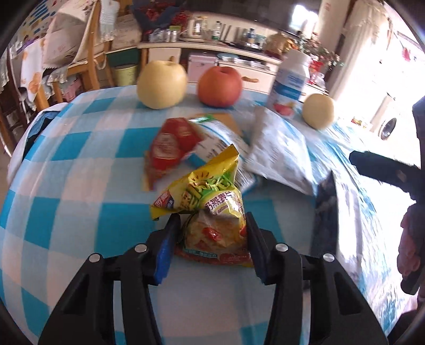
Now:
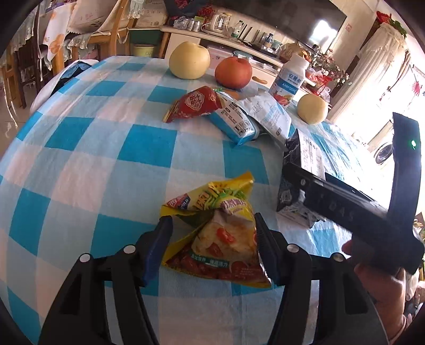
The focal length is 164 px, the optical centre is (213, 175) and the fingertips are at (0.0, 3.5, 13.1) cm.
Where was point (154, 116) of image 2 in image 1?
[127, 184]
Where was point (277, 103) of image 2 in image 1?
[282, 120]
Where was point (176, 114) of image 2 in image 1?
[151, 175]
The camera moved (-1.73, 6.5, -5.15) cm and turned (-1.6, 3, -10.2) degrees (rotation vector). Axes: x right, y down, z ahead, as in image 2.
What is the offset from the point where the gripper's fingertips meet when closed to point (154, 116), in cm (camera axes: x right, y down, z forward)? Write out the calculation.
Same point in image 1: (127, 184)
Lens distortion: too large to triangulate
Estimated depth ≈ 19.0 cm
Right of the camera ≈ -7.6 cm
Down from the camera ≈ -7.6 cm
Offset = (right, down, depth) - fingertips = (-7.6, -7.6, 19.0) - (0.0, 3.5, 13.1) = (-7.6, -11.1, 5.9) cm
If I closed now, would that point be between the fingertips? no
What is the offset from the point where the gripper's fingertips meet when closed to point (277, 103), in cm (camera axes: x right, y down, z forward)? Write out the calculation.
Same point in image 1: (282, 120)
Lens distortion: too large to triangulate
Estimated depth ≈ 26.7 cm
Right of the camera ≈ 11.8 cm
Down from the camera ≈ -13.5 cm
Offset = (right, down, depth) - fingertips = (11.8, -13.5, 26.7) - (0.0, 3.5, 13.1) = (11.8, -17.0, 13.6) cm
If I closed now, would that point be between the fingertips? no
